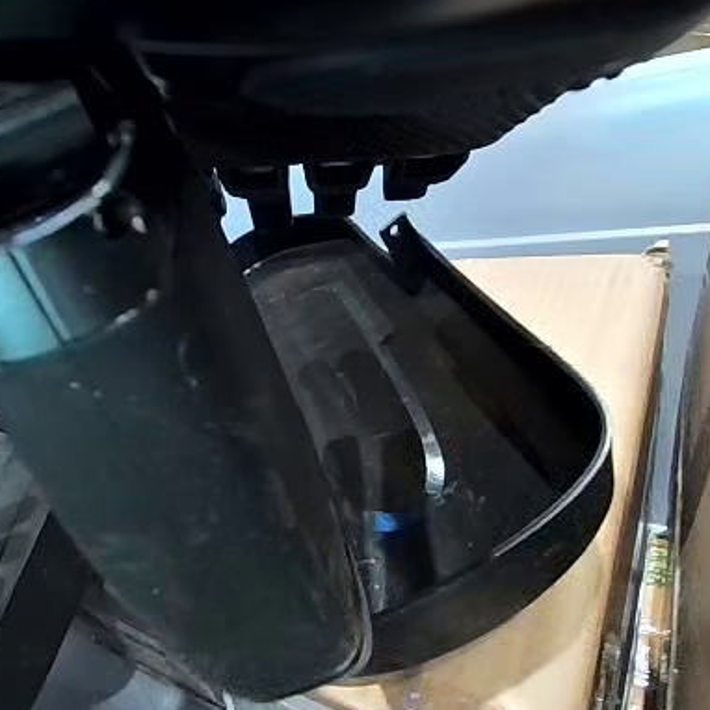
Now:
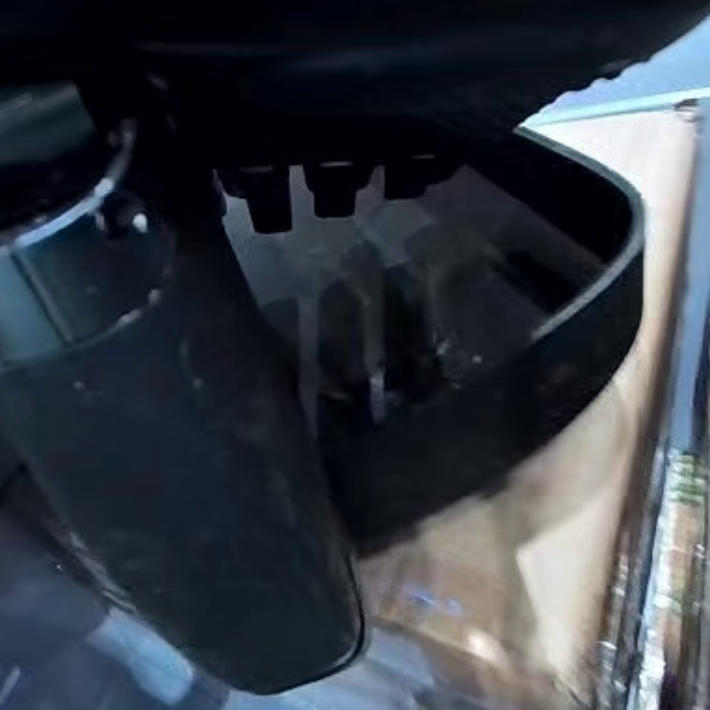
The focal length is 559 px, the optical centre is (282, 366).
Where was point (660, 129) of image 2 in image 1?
[634, 274]
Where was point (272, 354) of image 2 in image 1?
on the gripper
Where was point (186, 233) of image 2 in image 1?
on the gripper
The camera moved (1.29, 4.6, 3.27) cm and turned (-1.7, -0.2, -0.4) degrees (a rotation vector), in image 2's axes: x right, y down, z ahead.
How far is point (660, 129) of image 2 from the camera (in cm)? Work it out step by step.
Same point in image 1: (634, 274)
Lens distortion: small
With the camera's turn undone = (634, 274) rotated by (1.7, 0.2, 0.4) degrees = (639, 259)
Shift in y = 259 - 129 = 130 px
Pixels from centre = 259 - 366 = -107 px
Depth = (focal length × move down - pixels from centre × move ahead) / shift = (559 × 4.6 - (-107) × 3.27) / 130 = (2571.4 - (-349.89)) / 130 = 2921.29 / 130 = 22.5 cm
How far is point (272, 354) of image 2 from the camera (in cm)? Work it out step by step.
Same point in image 1: it moves with the camera, so can't triangulate
Estimated depth ≈ 7.1 cm
